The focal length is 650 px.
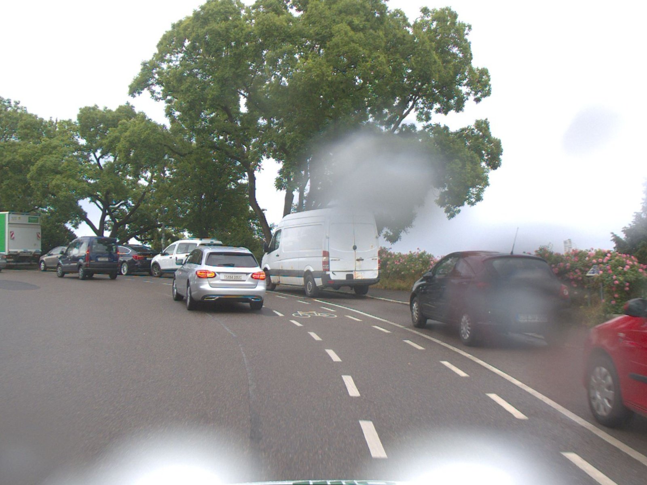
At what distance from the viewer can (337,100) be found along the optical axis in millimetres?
27086

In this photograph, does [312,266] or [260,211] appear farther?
[260,211]

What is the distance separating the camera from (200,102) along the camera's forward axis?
2793cm

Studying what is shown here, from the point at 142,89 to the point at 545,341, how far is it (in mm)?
26624

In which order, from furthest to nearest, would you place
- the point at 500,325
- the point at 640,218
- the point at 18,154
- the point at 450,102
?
the point at 18,154 > the point at 450,102 > the point at 640,218 > the point at 500,325

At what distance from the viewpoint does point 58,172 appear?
39.1 m

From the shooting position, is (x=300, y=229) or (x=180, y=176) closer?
(x=300, y=229)

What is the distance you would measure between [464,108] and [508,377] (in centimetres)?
2391

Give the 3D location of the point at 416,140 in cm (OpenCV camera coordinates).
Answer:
(348, -365, 2452)

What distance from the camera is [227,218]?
123 feet

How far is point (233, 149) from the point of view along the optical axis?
39604 mm

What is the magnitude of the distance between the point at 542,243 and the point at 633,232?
7265 mm

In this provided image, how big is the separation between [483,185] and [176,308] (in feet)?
52.6

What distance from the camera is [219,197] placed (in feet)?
135

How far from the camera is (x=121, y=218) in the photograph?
50636 mm

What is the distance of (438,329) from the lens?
12.3 metres

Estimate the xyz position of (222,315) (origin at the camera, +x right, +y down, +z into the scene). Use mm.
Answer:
(-2139, 1470, 13801)

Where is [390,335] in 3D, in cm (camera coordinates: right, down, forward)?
(116, 153, 1130)

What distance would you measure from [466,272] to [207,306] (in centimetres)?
589

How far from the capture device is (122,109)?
41443 millimetres

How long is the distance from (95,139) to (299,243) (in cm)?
2476

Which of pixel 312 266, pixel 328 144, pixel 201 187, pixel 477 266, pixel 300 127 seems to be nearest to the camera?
pixel 477 266

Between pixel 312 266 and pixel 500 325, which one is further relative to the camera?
pixel 312 266
